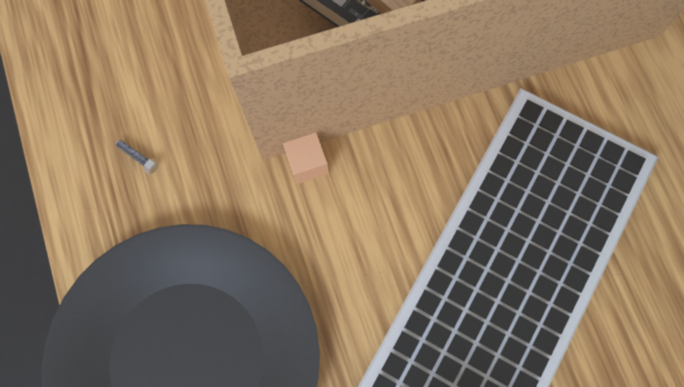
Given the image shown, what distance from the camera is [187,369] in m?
0.558

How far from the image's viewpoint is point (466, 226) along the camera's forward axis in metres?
0.572

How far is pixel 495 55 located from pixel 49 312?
3.726 feet

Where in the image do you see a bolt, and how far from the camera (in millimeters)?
(139, 157), 601 millimeters

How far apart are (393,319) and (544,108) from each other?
0.740 ft

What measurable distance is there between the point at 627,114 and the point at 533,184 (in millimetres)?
117

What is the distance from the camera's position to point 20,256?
1.403 meters

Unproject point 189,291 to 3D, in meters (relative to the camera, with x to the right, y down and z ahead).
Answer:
(-0.127, 0.082, 0.575)

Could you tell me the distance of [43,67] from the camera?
2.086ft

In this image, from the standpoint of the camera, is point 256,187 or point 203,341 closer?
point 203,341

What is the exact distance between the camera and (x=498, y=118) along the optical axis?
2.015 feet

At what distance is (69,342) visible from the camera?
0.553m

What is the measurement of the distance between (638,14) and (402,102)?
0.672ft

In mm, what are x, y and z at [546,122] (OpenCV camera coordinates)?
(176, -61, 595)

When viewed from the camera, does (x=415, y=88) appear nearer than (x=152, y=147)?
Yes

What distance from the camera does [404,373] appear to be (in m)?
0.544

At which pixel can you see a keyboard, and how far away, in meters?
[516,255], 0.564 meters

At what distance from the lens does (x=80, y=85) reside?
2.069ft

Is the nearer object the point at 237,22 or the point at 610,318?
the point at 610,318
